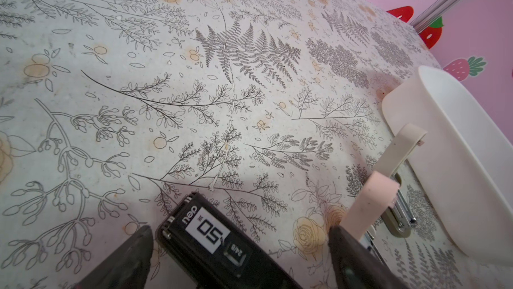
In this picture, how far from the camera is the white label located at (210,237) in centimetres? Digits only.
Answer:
10.4
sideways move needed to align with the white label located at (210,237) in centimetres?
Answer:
left by 1.6
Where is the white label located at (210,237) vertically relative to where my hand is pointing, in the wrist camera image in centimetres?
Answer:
down by 0.9
